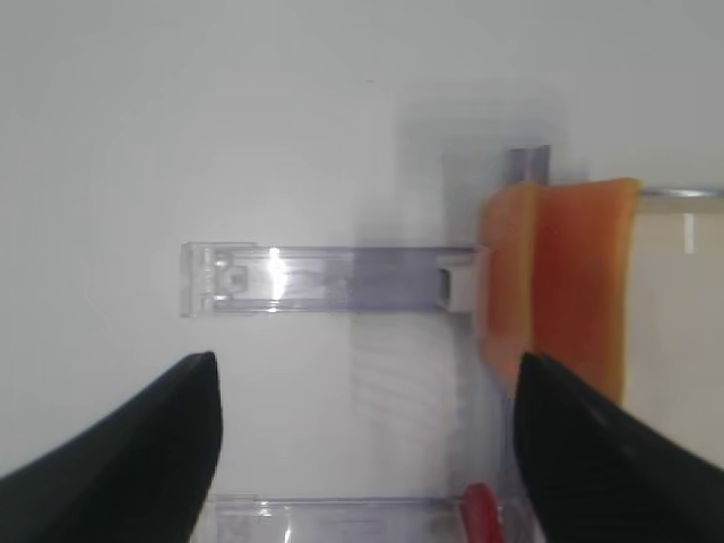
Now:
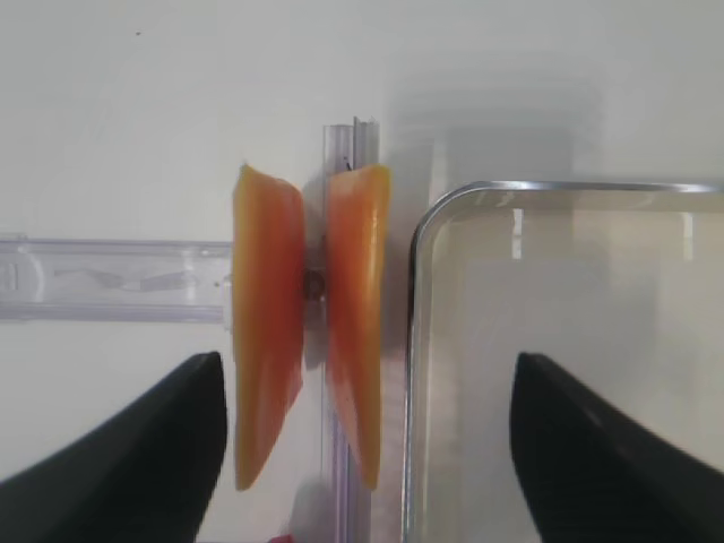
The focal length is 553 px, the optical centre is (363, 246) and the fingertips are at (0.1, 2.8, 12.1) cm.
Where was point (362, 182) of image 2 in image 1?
[607, 190]
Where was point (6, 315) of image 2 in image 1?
[236, 310]
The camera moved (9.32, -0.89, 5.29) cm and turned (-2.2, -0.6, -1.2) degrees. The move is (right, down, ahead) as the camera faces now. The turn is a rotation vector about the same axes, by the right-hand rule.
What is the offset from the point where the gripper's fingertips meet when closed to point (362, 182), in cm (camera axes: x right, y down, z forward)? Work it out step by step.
Match in image 1: (607, 190)
Lens distortion: small
Without the rotation = (607, 190) rotated by (2.2, 0.6, 1.2) degrees = (616, 173)
Shift in x = 616 - 362 = 254 px
Pixels from centre = 616 - 363 = 253 px
Depth = (focal length · move right - pixels from centre · move ahead) / shift = (553 · 9.32 - 253 · 5.29) / 254 = (5153.96 - 1338.37) / 254 = 3815.59 / 254 = 15.0 cm
Right of the camera = (x - centre x) · depth / focal length = (362 - 363) · 15.0 / 553 = 0.0 cm
Down from the camera = (y - centre y) · depth / focal length = (182 - 246) · 15.0 / 553 = -1.7 cm
From the fingertips = (right, down, depth) - fingertips = (0.0, -1.7, 15.0) - (0.1, 2.8, 12.1) = (-0.1, -4.5, 2.9) cm
Between the fingers? no
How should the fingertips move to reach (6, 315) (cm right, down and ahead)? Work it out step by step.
Match in image 1: (236, 310)
Lens distortion: small
Without the rotation = (236, 310) rotated by (2.2, 0.6, 1.2) degrees = (241, 286)
Shift in x = 241 - 6 = 235 px
Pixels from centre = 241 - 363 = -122 px
Depth = (focal length · move right - pixels from centre · move ahead) / shift = (553 · 9.32 - (-122) · 5.29) / 235 = (5153.96 - (-645.38)) / 235 = 5799.34 / 235 = 24.7 cm
Right of the camera ≈ -15.8 cm
Down from the camera ≈ 3.0 cm
From the fingertips = (right, down, depth) - fingertips = (-15.8, 3.0, 24.7) - (0.1, 2.8, 12.1) = (-15.9, 0.2, 12.6) cm
Between the fingers? no
